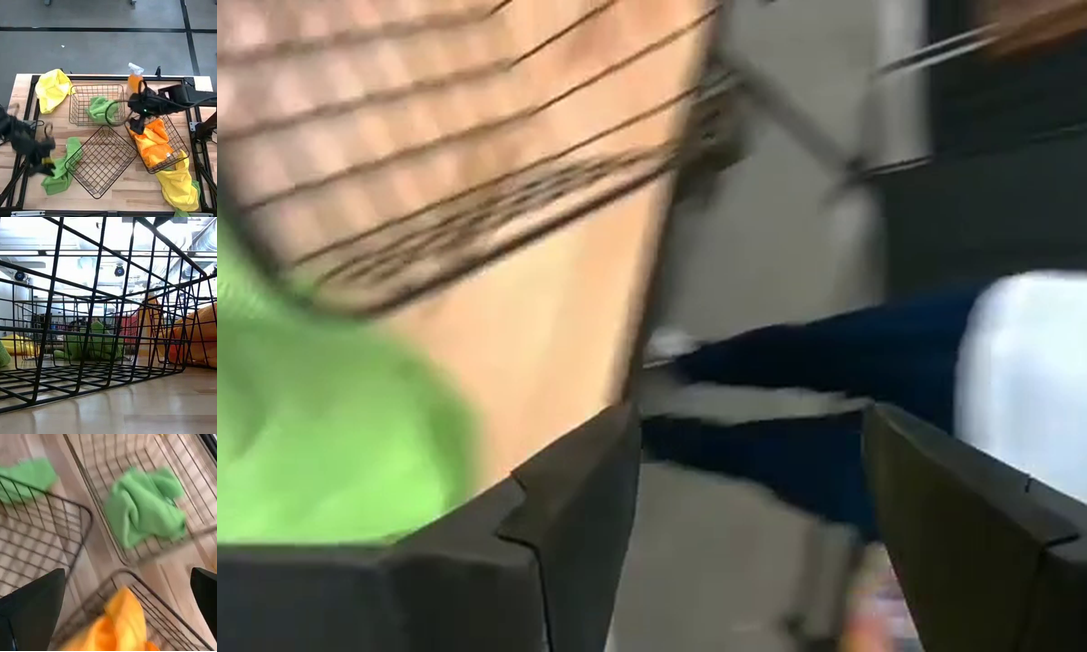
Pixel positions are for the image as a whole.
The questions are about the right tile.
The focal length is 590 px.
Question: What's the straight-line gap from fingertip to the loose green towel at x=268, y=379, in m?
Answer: My estimate: 0.245 meters.

